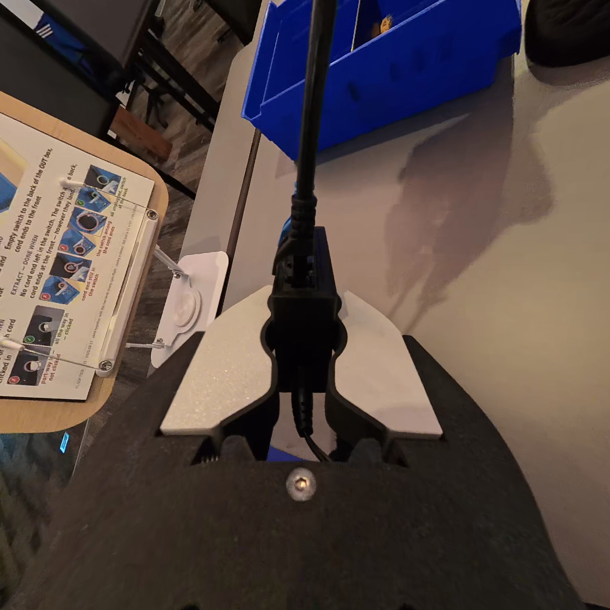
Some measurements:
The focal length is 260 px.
Question: Could you work out the distance between the spot at pixel x=561, y=71 and the instruction sheet at pixel x=66, y=264, in inches? A rough figure will do. Don't use digits.
Answer: twenty-one inches

Question: Do you think the grey table at pixel x=462, y=264 or the instruction sheet at pixel x=66, y=264 is closer to the camera?
Answer: the grey table

Question: Give the depth of the blue bin at pixel x=396, y=72 relative to the camera. Answer in inches. A rough figure will do. Don't use digits.
Answer: ten inches

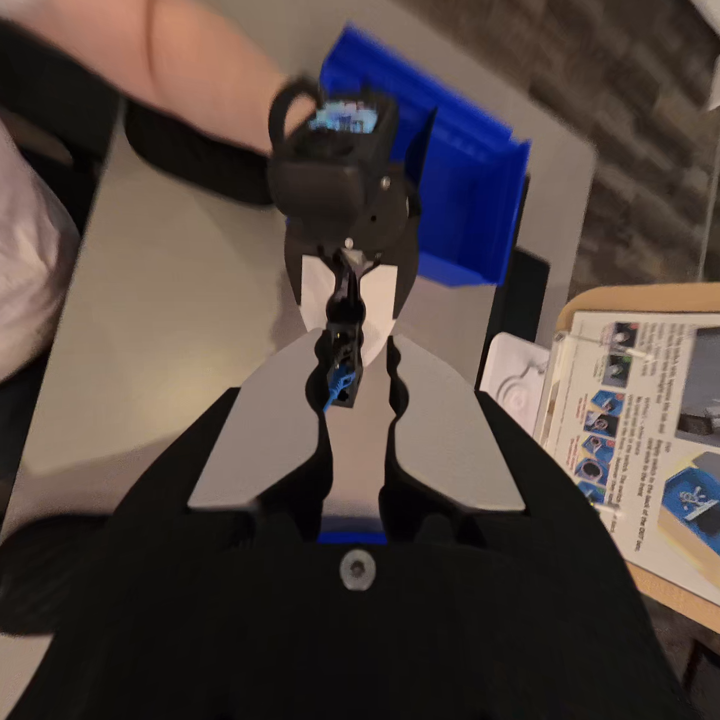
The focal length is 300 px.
Question: Could you work out the distance between the spot at pixel x=567, y=29 and the spot at pixel x=338, y=287, in inches? A rough figure will do. Don't use digits.
Answer: ninety-six inches

Question: Do you think the spot at pixel x=338, y=287 or the spot at pixel x=68, y=665 is closer to the camera?
Answer: the spot at pixel x=68, y=665

Question: Give the depth of the spot at pixel x=674, y=319 relative to the camera. Answer in inches. A rough figure will do. Don't use digits.
Answer: fourteen inches

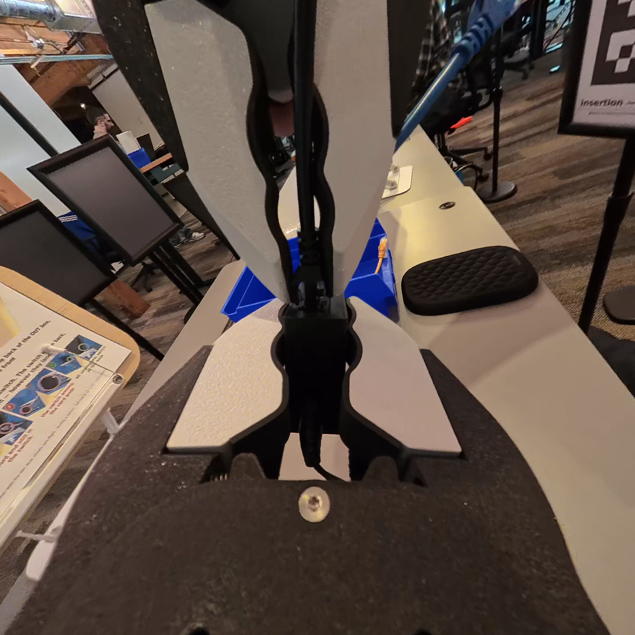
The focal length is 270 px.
Question: Could you work out the distance between the orange plug at pixel x=381, y=250 and the blue bin at pixel x=371, y=285, in inches? A rough figure will do. Don't use digits.
Answer: five inches

Question: Do you think the blue bin at pixel x=371, y=285 or the orange plug at pixel x=381, y=250 is closer to the camera?
Answer: the blue bin

Question: Give the depth of the small black switch at pixel x=314, y=350 relative to the camera. Answer in inches. A rough figure will do. Don't use digits.
Answer: four inches

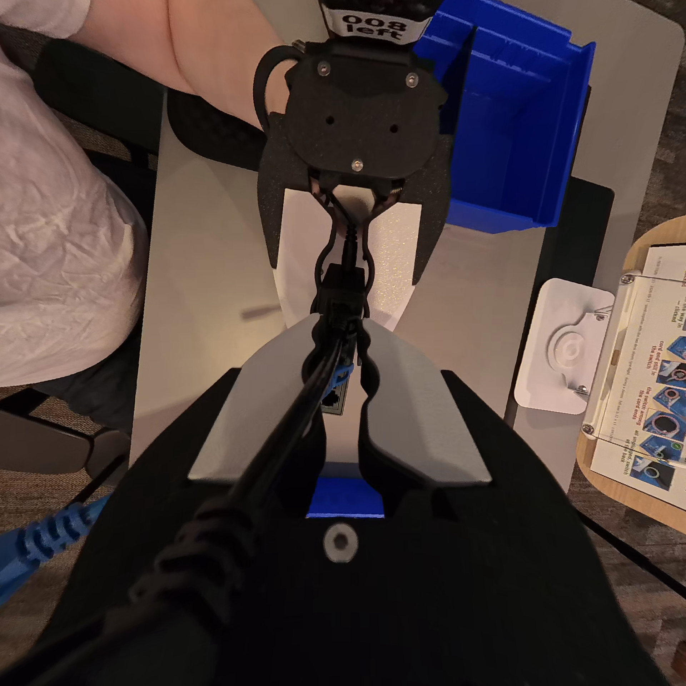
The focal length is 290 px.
Question: Could you work out the distance between the spot at pixel x=282, y=381 and the switch at pixel x=343, y=289, in inches? A rough figure will do. Don't use digits.
Answer: three inches

Question: Do you think the spot at pixel x=42, y=554 or the switch at pixel x=343, y=289 is closer to the camera?
Answer: the switch at pixel x=343, y=289

Question: Give the depth of the instruction card at pixel x=638, y=371 relative to the camera. Answer in inches. A rough figure will do. Don't use digits.
Answer: thirteen inches

